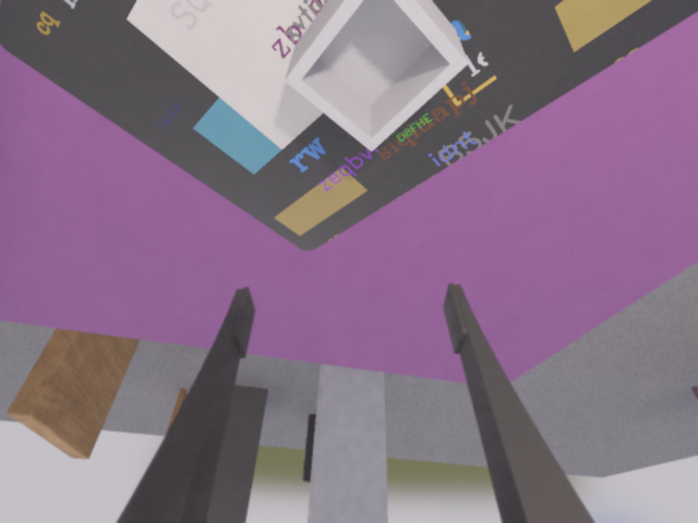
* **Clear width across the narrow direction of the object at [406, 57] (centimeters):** 6.8
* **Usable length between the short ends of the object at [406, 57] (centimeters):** 7.5
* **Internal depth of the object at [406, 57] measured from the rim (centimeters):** 5.1
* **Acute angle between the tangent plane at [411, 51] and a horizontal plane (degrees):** 0
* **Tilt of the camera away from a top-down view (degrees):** 51
